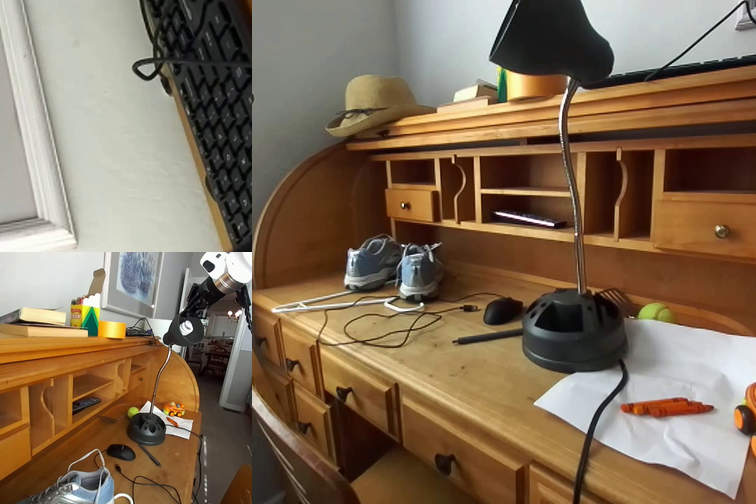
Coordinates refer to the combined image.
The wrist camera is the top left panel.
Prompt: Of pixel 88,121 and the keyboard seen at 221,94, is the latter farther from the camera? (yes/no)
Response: no

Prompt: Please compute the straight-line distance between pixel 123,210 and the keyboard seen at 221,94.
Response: 198 mm

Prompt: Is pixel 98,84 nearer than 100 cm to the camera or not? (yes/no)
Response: yes

